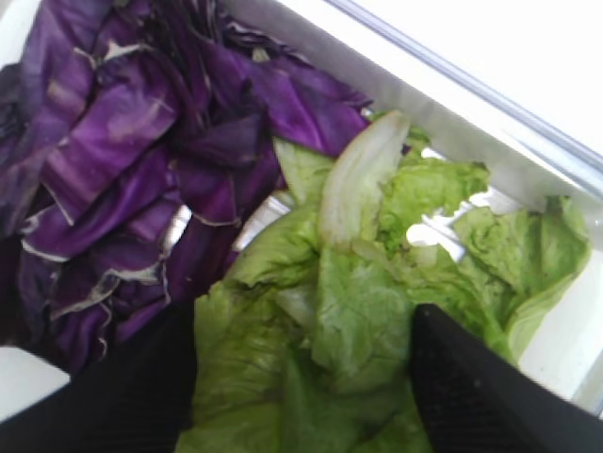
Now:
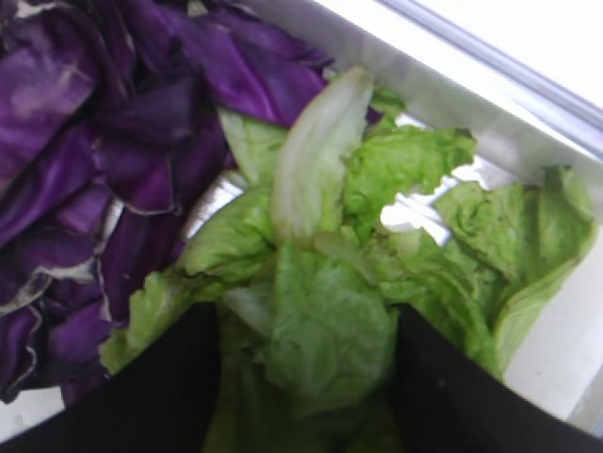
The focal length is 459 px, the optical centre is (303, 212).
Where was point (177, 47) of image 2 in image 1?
[247, 88]
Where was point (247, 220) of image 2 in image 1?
[299, 232]
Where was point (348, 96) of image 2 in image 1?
[388, 134]
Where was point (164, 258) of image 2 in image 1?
[220, 264]
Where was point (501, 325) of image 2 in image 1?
[512, 328]
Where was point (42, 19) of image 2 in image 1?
[138, 61]
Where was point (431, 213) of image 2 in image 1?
[449, 233]
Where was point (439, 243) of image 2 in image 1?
[455, 258]
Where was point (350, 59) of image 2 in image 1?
[385, 102]
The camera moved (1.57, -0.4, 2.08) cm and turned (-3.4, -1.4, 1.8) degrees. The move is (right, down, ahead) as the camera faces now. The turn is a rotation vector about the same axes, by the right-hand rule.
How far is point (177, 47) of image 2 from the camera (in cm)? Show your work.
In image 1: (247, 88)
Lens distortion: small
Without the rotation = (247, 88) rotated by (3.4, 1.4, -1.8) degrees = (253, 60)
Disparity in x = 253 - 177 = 76 px
Pixels from centre = 253 - 303 = -50 px
Depth = (focal length * move right - pixels from centre * move ahead) / disparity = (459 * 1.57 - (-50) * 2.08) / 76 = (720.63 - (-104)) / 76 = 824.63 / 76 = 10.9 cm
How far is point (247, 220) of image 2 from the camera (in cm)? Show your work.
In image 1: (299, 232)
Lens distortion: small
Without the rotation = (299, 232) rotated by (3.4, 1.4, -1.8) degrees = (310, 205)
Disparity in x = 310 - 247 = 63 px
Pixels from centre = 310 - 303 = 7 px
Depth = (focal length * move right - pixels from centre * move ahead) / disparity = (459 * 1.57 - 7 * 2.08) / 63 = (720.63 - 14.56) / 63 = 706.07 / 63 = 11.2 cm
